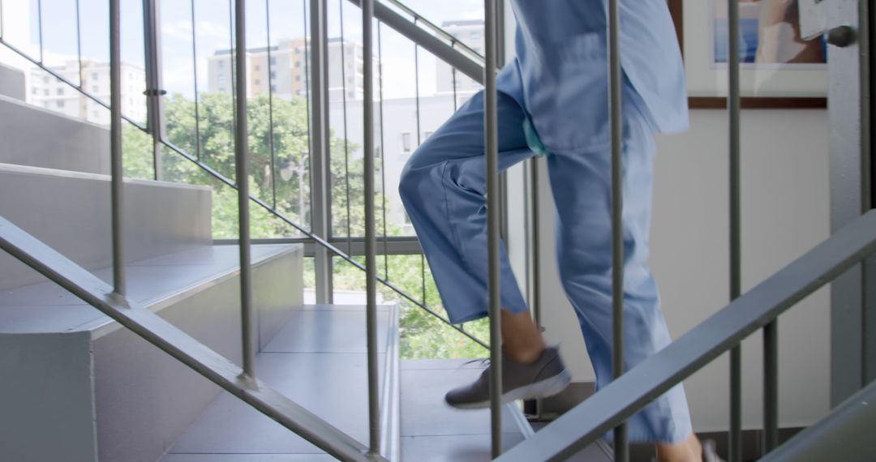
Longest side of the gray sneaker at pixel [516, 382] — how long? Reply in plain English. The estimated length of the gray sneaker at pixel [516, 382] is 0.27 metres.
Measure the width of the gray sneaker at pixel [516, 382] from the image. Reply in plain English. The real width of the gray sneaker at pixel [516, 382] is roughly 0.11 metres.
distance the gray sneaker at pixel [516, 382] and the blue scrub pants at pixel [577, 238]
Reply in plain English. The blue scrub pants at pixel [577, 238] lie at a distance from the gray sneaker at pixel [516, 382] of about 0.35 metres.
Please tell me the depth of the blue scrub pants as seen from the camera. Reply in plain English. From the lens, the blue scrub pants are about 1.48 metres away.
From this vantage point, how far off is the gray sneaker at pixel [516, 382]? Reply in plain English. The camera depth at the gray sneaker at pixel [516, 382] is 1.58 metres.
